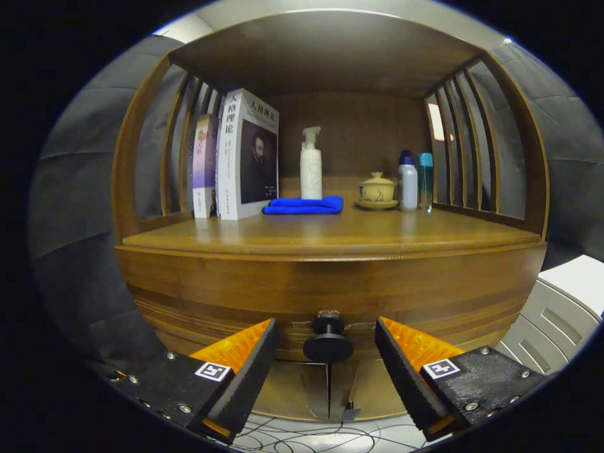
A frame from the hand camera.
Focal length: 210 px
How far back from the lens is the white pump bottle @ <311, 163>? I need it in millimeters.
Approximately 368 mm.
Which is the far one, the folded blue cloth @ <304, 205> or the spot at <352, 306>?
The folded blue cloth @ <304, 205>.
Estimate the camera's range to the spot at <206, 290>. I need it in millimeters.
Approximately 164 mm.
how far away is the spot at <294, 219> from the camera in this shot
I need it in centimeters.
Approximately 28.3 cm.
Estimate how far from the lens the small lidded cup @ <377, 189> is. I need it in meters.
Approximately 0.342 m.
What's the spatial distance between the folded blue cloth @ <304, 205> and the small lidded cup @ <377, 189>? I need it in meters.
Approximately 0.133 m.
